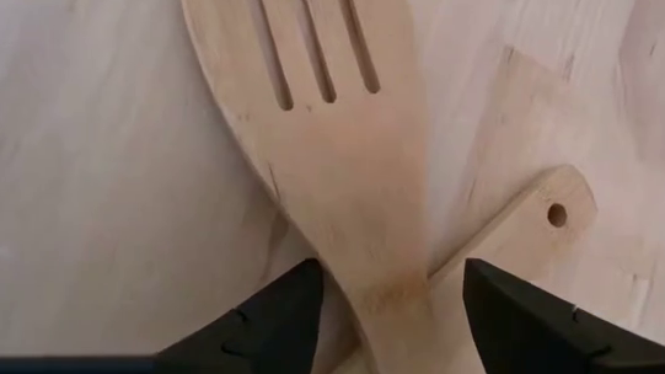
in the cam frame, jaws up or down toward the wooden slotted spatula seen at (306, 46) Answer: Up
For this image, determine the depth of the wooden slotted spatula seen at (306, 46). Answer: Approx. 10.1 centimeters
The wooden slotted spatula seen at (306, 46), relative to the gripper: left side or right side? Answer: Left
